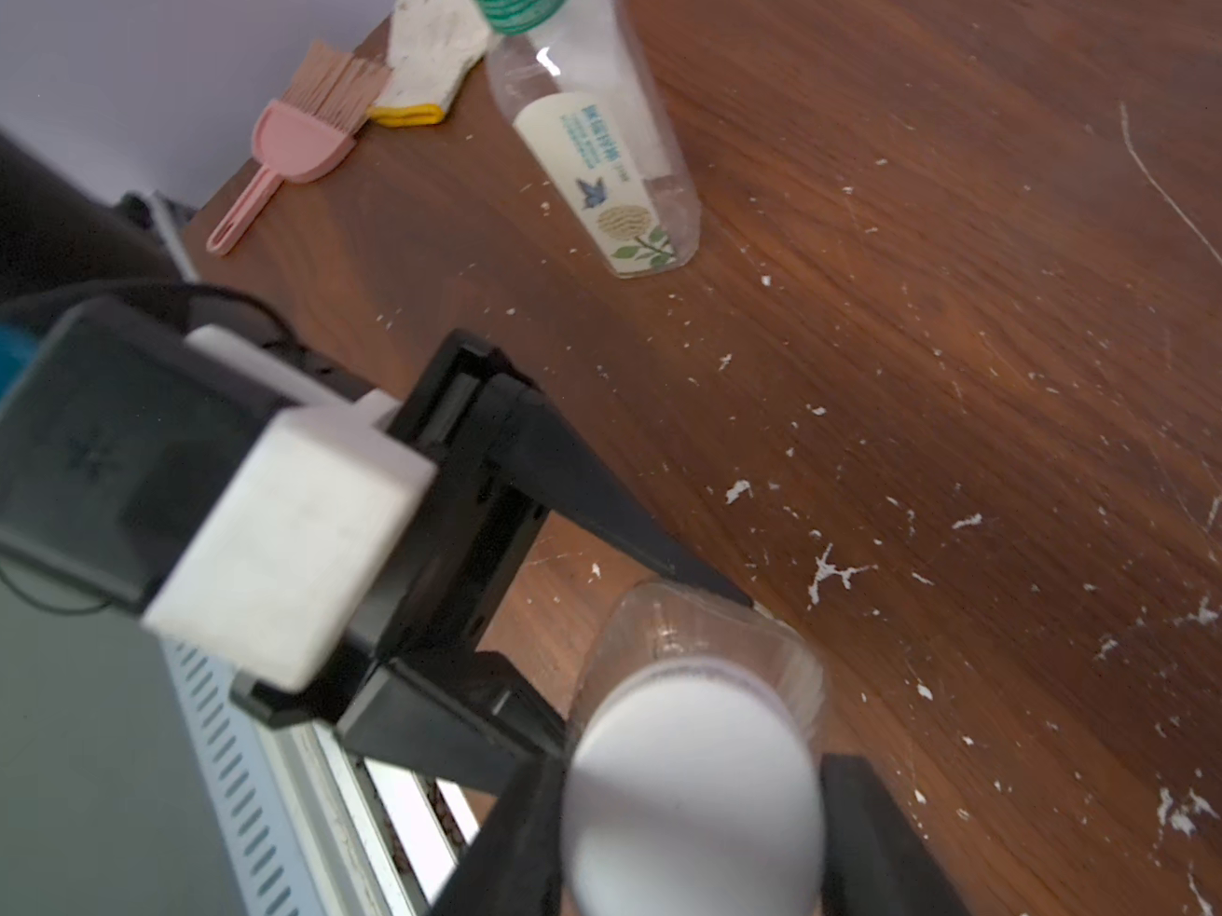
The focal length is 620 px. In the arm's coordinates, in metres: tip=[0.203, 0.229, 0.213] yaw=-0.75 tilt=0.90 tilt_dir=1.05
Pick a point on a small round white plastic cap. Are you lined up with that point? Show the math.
Small round white plastic cap: pixel (693, 791)
Spot straight below the gripper: (669, 793)
Offset right in the image ≈ 0.009 m
Offset up in the image ≈ 0.001 m
Image right, in the arm's axes = (cos(yaw), sin(yaw)) = (cos(-0.75), sin(-0.75)) = (0.732, -0.682)
Image up, in the arm's axes = (-sin(yaw), cos(yaw)) = (0.682, 0.732)
Move = offset right × image right + offset up × image up = 0.009 × (0.732, -0.682) + 0.001 × (0.682, 0.732) = (0.007, -0.005) m
Goal = tip + move = (0.203, 0.229) + (0.007, -0.005) = (0.210, 0.224) m
Length of the move = √(0.007² + (-0.005)²) = 0.009 m
Lined up (within 0.02 m)? 0.009 < 0.02, so yes
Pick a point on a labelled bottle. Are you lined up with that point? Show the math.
Labelled bottle: pixel (569, 76)
Spot straight below the gripper: (669, 793)
Offset right in the image ≈ -0.062 m
Offset up in the image ≈ 0.240 m
Image right, in the arm's axes = (cos(yaw), sin(yaw)) = (cos(-0.75), sin(-0.75)) = (0.732, -0.682)
Image up, in the arm's axes = (-sin(yaw), cos(yaw)) = (0.682, 0.732)
Move = offset right × image right + offset up × image up = -0.062 × (0.732, -0.682) + 0.240 × (0.682, 0.732) = (0.118, 0.218) m
Goal = tip + move = (0.203, 0.229) + (0.118, 0.218) = (0.321, 0.447) m
Length of the move = √(0.118² + 0.218²) = 0.248 m
Lined up (within 0.02 m)? 0.248 ≥ 0.02, so no
